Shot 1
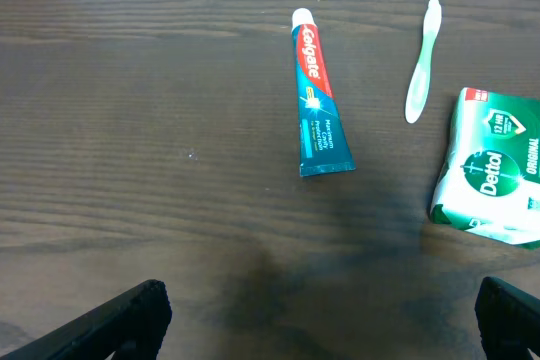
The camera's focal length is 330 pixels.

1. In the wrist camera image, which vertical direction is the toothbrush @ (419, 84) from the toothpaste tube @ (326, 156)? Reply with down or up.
Up.
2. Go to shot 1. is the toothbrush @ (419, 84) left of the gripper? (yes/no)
No.
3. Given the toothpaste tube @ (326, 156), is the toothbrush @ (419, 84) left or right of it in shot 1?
Right.
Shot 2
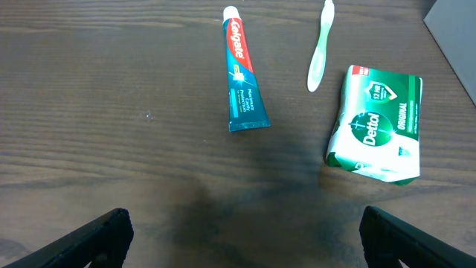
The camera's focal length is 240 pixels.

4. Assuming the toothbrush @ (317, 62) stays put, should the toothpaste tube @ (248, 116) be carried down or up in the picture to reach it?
Up.
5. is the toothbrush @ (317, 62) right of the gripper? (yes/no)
Yes.
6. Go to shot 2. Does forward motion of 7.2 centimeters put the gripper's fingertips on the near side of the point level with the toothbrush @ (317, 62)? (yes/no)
Yes.
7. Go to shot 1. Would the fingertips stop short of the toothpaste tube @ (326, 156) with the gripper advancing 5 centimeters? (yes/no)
Yes.
